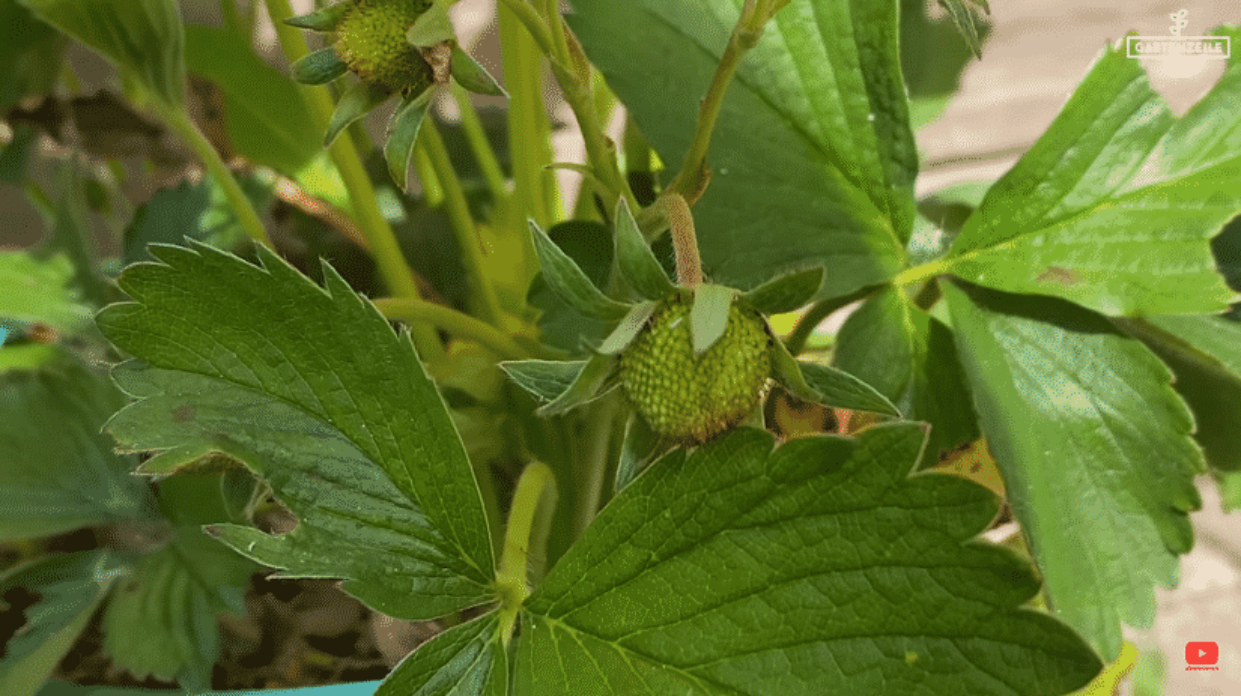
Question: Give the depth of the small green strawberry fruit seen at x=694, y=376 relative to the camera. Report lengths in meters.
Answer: 0.157 m

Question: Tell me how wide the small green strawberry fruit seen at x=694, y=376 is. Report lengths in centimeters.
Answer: 1.8 cm

